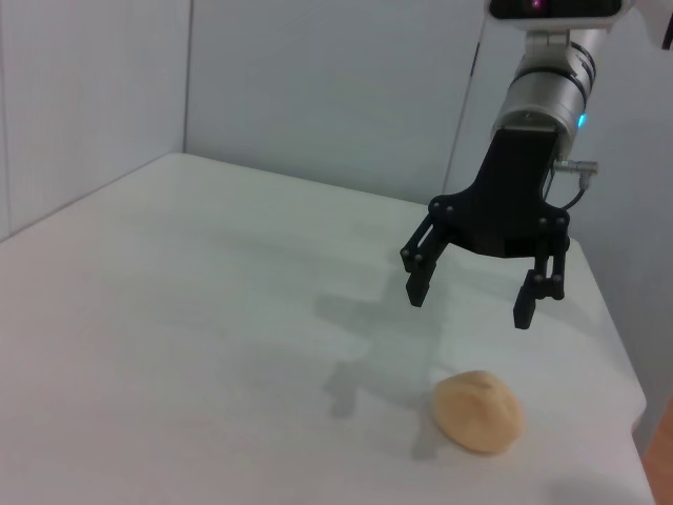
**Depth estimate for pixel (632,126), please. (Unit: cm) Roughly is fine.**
I'd estimate 82cm.

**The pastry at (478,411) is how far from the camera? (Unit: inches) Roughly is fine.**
The depth is 17in.

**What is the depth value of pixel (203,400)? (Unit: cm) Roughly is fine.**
It's roughly 44cm from the lens.

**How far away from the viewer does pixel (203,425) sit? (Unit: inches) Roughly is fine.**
It's roughly 16in from the lens.

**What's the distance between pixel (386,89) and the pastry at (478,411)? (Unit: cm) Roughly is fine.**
About 55cm apart.

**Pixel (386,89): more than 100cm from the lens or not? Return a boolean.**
False

